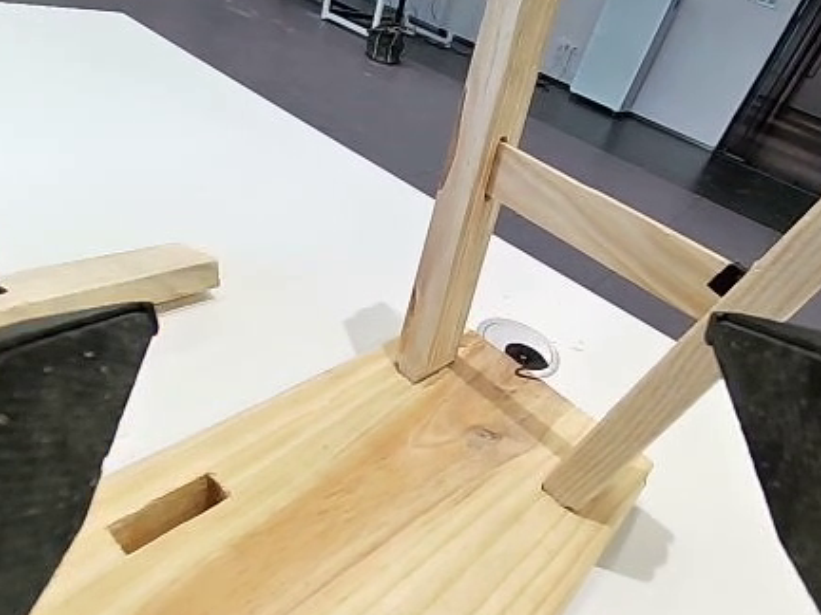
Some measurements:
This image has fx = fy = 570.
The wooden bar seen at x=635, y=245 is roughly 2.5 centimeters across.
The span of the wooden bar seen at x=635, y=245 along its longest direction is 10.4 centimeters.
